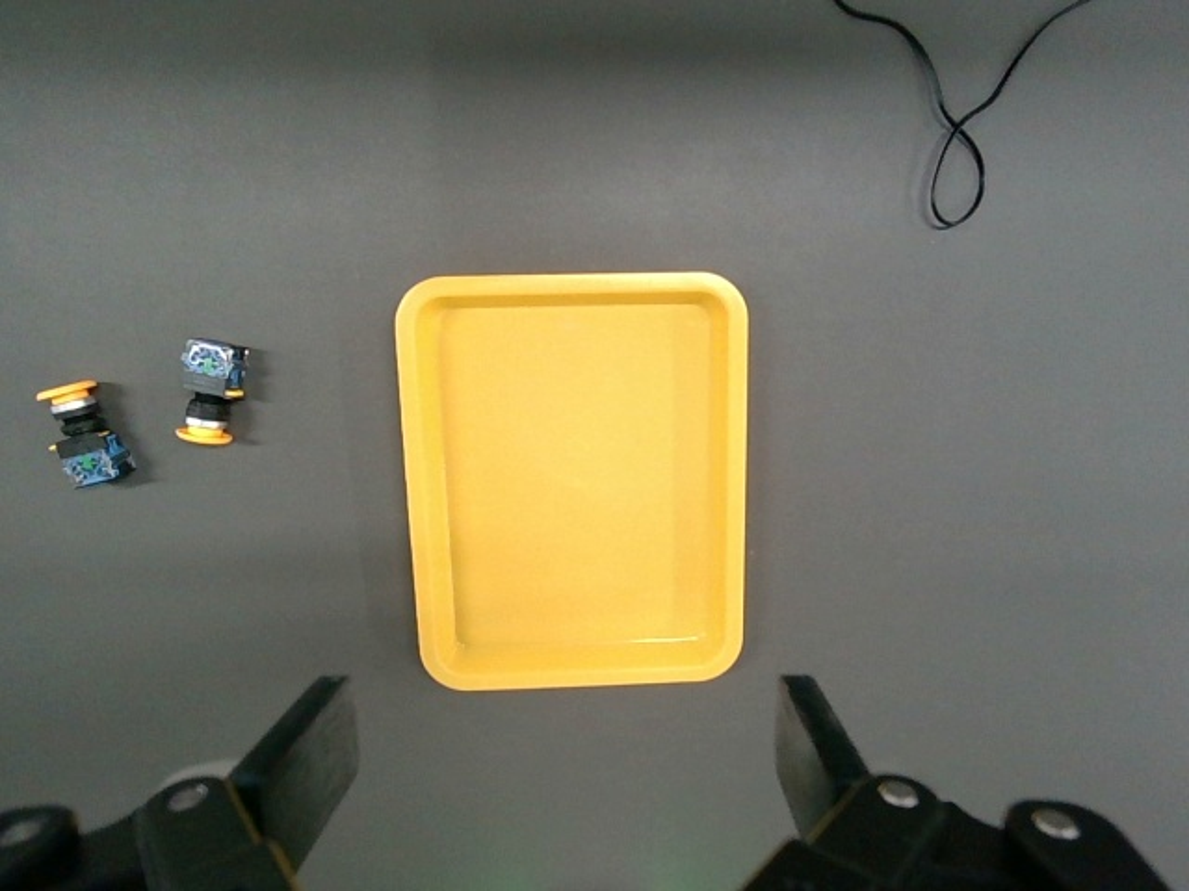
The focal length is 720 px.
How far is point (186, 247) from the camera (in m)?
0.550
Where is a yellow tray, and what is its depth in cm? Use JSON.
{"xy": [574, 481], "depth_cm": 59.0}
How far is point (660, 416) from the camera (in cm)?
58.4
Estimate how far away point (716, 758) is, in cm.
64.5
